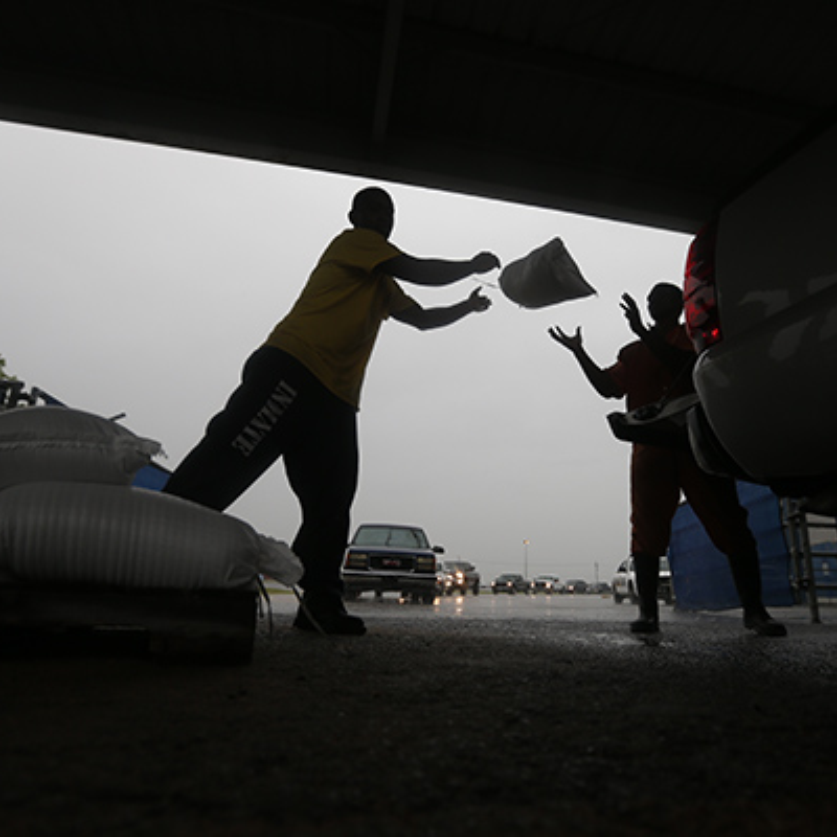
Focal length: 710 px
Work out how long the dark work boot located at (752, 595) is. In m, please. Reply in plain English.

The longest measurement of the dark work boot located at (752, 595) is around 0.37 m.

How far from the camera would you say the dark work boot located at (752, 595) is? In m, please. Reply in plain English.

The z-distance from the camera to the dark work boot located at (752, 595) is 3.01 m.

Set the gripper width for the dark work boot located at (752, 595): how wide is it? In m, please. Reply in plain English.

The width of the dark work boot located at (752, 595) is 0.10 m.

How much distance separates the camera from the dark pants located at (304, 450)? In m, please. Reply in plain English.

The estimated depth of the dark pants located at (304, 450) from the camera is 2.43 m.

